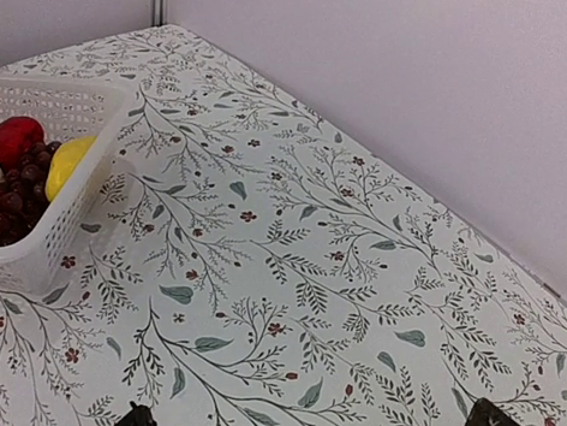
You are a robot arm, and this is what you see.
Is it the surface at x=267, y=394 or the surface at x=537, y=250 that's farther from the camera?
The surface at x=537, y=250 is deeper.
Is the surface at x=379, y=335 nearer to the point the photo was taken from than the surface at x=243, y=66? Reply YES or NO.
YES.
Depth check: which is nearer the camera, the surface at x=43, y=236 or the surface at x=240, y=35?
The surface at x=43, y=236, by the look of it.
Camera-to-surface at x=202, y=359 range? Answer in m.
Roughly 0.325 metres.
